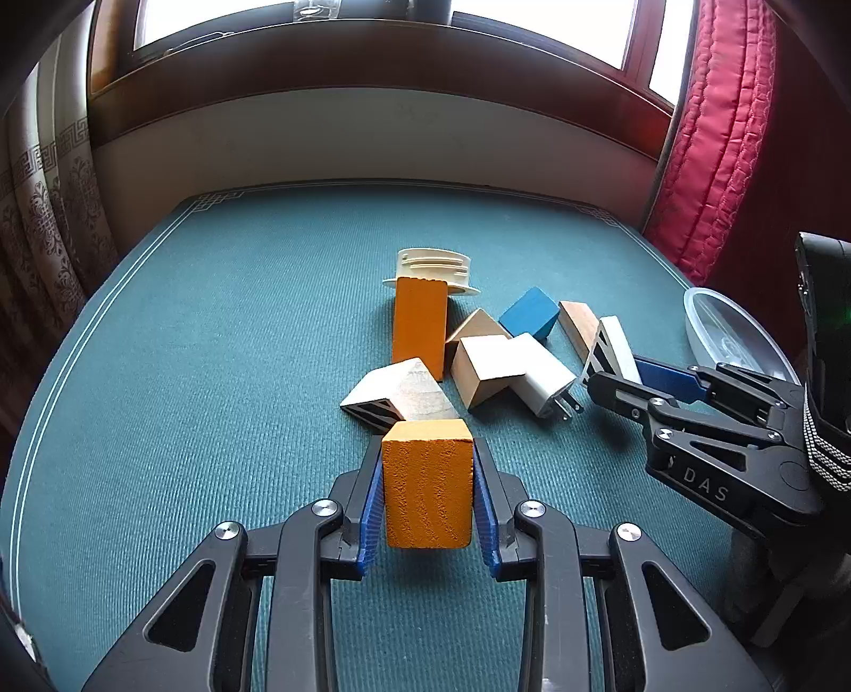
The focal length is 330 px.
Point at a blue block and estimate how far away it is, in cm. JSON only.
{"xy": [533, 313], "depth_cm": 23.8}
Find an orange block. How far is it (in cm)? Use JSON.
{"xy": [420, 298], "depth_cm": 19.9}
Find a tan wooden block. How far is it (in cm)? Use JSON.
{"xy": [485, 366], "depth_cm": 18.0}
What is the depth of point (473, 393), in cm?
18.1
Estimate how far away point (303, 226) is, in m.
0.338
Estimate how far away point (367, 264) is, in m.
0.291
